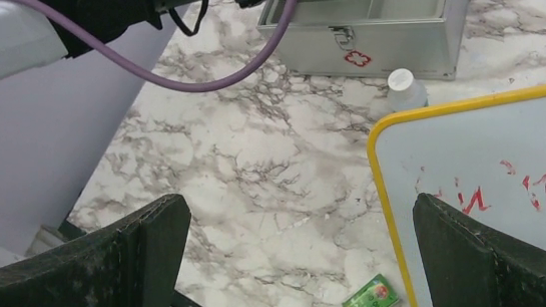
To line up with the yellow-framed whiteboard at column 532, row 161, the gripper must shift right.
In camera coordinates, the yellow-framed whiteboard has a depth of ten inches.
